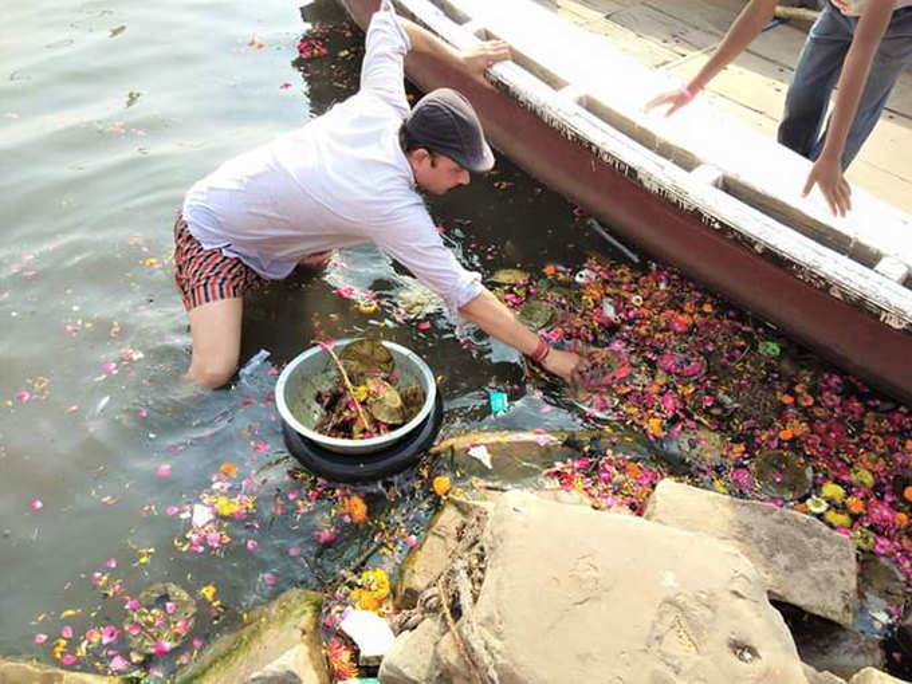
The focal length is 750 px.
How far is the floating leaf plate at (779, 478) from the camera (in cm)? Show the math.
Opposite edges: (753, 475), (813, 475)
Real size: about 27.8 cm
Apparent size = 813 - 753 = 60 px
Distance from the camera = focal length * real size / apparent size = 750 * 27.8 / 60 = 347.5 cm
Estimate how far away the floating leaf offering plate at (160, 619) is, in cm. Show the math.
Opposite edges: (161, 583), (161, 655)
Real size: about 28.9 cm
Apparent size = 655 - 583 = 72 px
Distance from the camera = focal length * real size / apparent size = 750 * 28.9 / 72 = 301.0 cm
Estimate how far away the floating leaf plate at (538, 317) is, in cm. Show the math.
Opposite edges: (524, 303), (549, 324)
Real size: about 18.8 cm
Apparent size = sqrt((549 - 524)^2 + (324 - 303)^2) = 33 px
Distance from the camera = focal length * real size / apparent size = 750 * 18.8 / 33 = 427.3 cm
